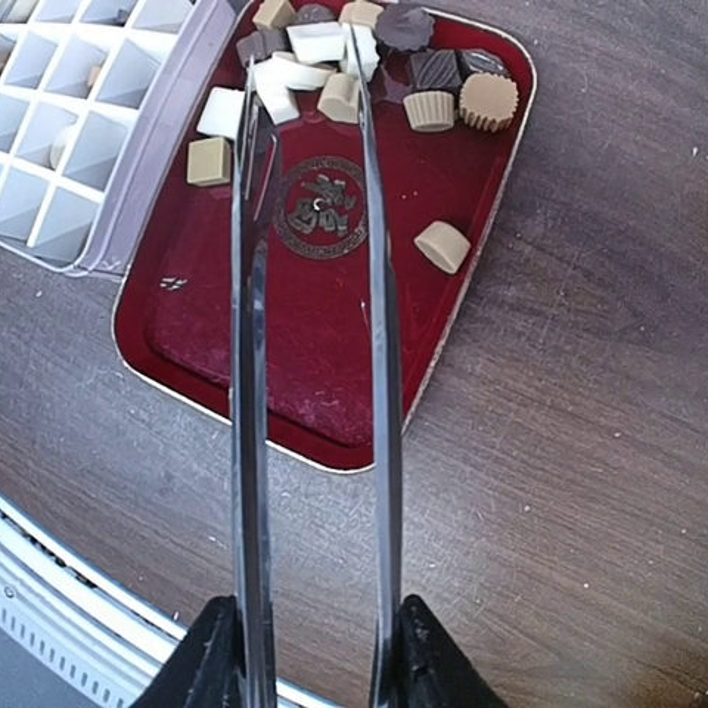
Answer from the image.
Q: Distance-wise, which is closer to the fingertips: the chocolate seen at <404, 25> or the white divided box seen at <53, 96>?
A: The chocolate
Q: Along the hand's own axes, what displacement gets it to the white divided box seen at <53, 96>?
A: Left 5.9 inches, up 4.9 inches, forward 8.4 inches
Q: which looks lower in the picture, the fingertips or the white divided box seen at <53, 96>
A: The fingertips
